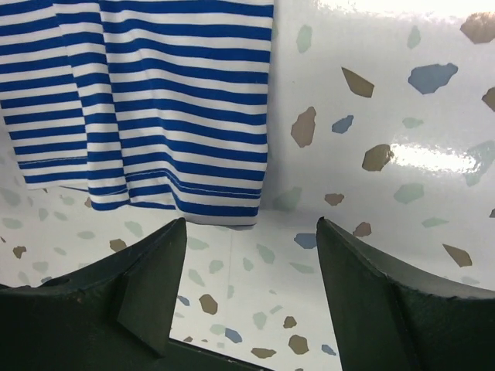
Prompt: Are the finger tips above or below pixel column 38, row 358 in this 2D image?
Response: Above

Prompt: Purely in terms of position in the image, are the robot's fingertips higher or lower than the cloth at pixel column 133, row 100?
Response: Lower

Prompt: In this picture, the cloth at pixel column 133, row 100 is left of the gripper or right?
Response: Left

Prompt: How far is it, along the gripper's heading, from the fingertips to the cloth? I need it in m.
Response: 0.058 metres

